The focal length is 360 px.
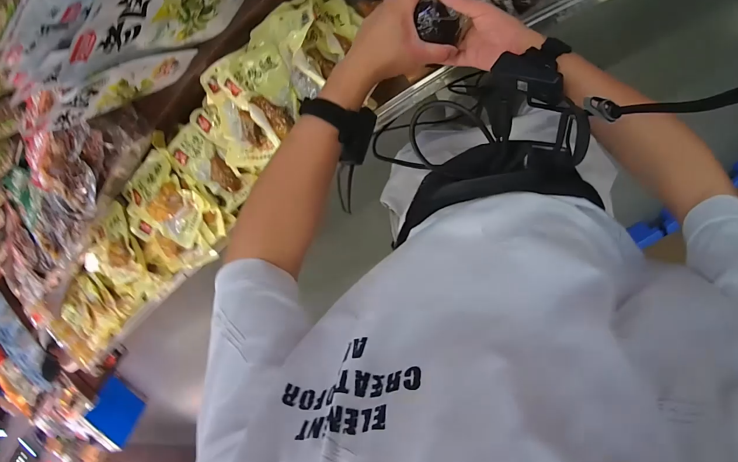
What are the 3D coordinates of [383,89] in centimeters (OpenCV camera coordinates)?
(2.4, -25.6, 61.4)

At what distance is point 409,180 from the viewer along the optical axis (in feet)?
1.753

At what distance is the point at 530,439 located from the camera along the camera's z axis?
0.453 feet

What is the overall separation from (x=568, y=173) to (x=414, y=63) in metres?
0.202

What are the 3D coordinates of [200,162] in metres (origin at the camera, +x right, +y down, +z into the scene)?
(-0.352, -0.143, 0.680)

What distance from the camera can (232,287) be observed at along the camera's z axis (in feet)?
0.926

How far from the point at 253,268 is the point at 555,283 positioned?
23.8 centimetres

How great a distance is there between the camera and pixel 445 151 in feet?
1.809

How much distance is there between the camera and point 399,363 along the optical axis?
208 millimetres

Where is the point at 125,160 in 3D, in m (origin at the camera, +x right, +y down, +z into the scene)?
(-0.498, -0.144, 0.599)

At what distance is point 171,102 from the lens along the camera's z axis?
567mm

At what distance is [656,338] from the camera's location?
5.98 inches

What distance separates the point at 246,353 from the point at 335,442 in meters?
0.103

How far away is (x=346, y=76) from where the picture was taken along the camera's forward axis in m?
0.351

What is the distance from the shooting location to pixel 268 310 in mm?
272

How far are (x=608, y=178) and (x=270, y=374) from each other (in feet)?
1.661
